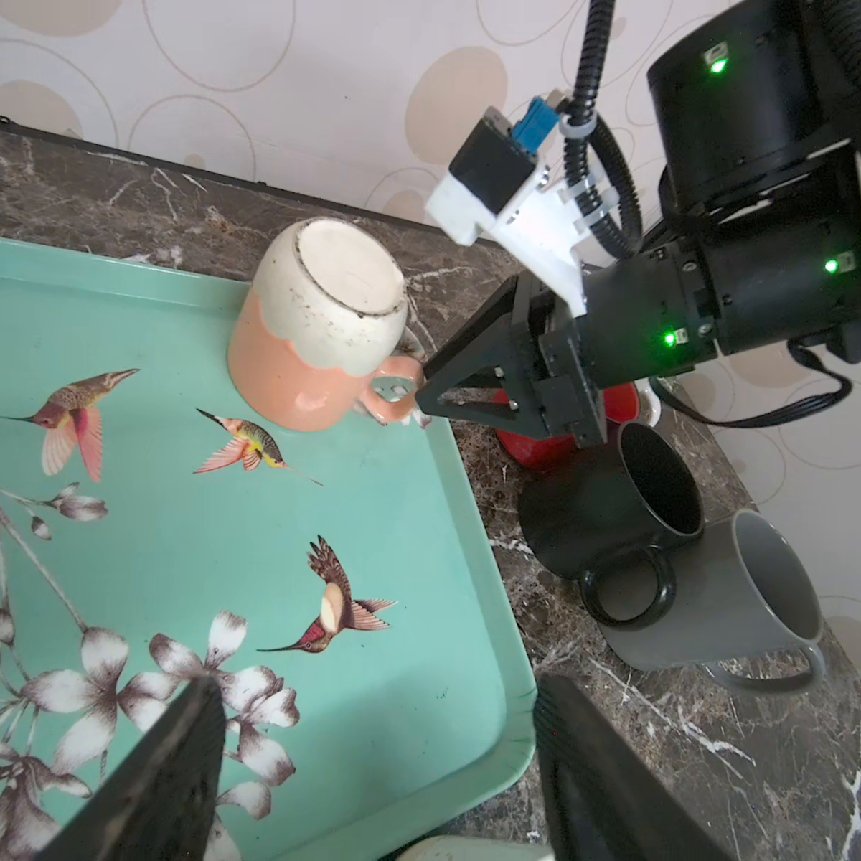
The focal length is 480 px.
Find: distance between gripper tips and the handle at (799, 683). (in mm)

367 mm

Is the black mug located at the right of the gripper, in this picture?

Yes

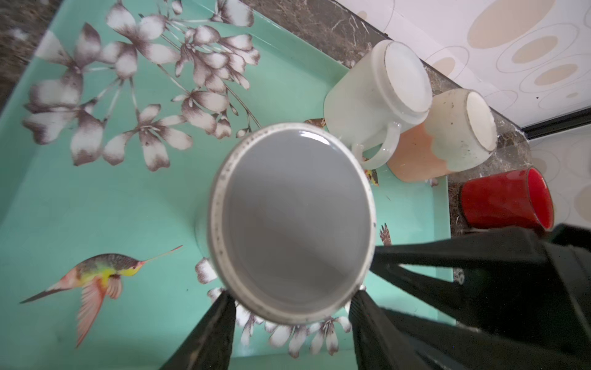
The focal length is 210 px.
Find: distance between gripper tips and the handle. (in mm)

155 mm

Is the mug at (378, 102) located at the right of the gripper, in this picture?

Yes

